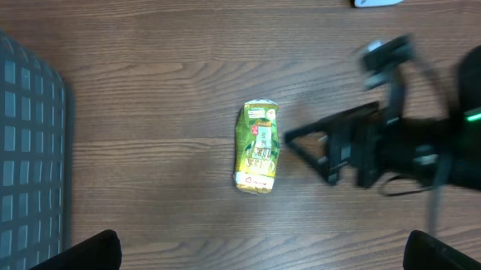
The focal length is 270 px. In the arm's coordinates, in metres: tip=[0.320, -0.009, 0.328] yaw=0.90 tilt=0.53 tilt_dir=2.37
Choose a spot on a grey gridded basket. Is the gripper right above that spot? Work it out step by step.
Grey gridded basket: at (32, 99)
Going straight down, the gripper lands at: (242, 187)
Gap right in the picture ≈ -0.261 m
Gap up in the picture ≈ 0.108 m
Picture right, in the arm's axes = (cos(yaw), sin(yaw)) = (cos(0.90), sin(0.90)) = (0.622, 0.783)
Picture up, in the arm's axes = (-sin(yaw), cos(yaw)) = (-0.783, 0.622)
Move = gap right · picture right + gap up · picture up = -0.261 · (0.622, 0.783) + 0.108 · (-0.783, 0.622) = (-0.247, -0.137) m
New position = tip + move = (0.320, -0.009) + (-0.247, -0.137) = (0.073, -0.146) m
Length of the move = √((-0.247)² + (-0.137)²) = 0.282 m
Lined up (within 0.02 m)? 0.282 ≥ 0.02, so no
